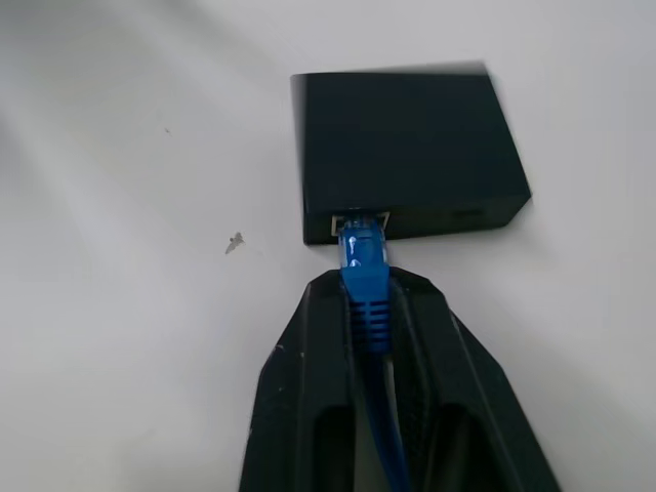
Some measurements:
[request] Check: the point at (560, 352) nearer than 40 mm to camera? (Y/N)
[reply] N
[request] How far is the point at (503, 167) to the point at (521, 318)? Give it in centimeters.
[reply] about 3.9 cm
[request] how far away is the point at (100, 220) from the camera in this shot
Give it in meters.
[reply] about 0.117 m
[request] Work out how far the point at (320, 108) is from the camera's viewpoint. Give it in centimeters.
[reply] about 10.9 cm
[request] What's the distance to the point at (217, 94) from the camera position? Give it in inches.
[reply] about 5.4 in
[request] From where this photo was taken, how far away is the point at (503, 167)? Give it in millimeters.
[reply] about 102 mm
